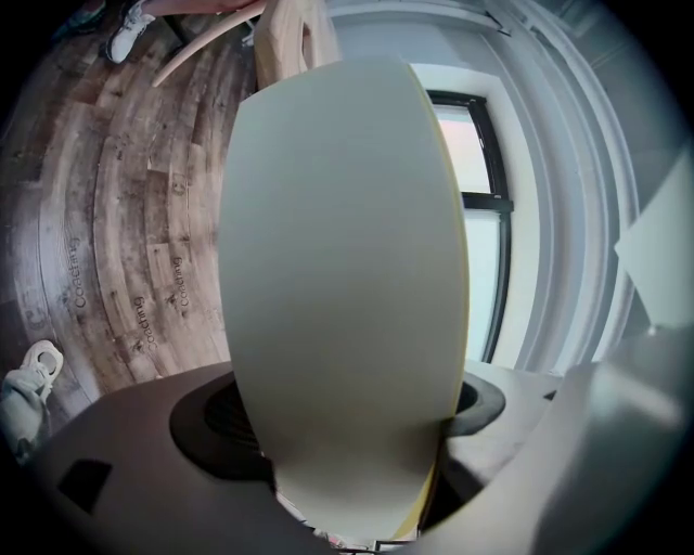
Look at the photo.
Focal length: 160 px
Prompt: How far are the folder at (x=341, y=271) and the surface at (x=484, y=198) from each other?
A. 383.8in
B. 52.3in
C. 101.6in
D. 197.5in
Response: B.

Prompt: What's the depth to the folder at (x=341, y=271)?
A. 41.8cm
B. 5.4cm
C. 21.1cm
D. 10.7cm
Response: B.

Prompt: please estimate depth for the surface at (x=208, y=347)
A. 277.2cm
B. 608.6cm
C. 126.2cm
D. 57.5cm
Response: D.

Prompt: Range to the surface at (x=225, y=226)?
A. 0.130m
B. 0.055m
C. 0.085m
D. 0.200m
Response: B.

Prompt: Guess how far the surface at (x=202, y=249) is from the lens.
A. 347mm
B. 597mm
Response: B.

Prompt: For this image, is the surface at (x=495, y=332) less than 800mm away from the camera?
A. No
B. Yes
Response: A.

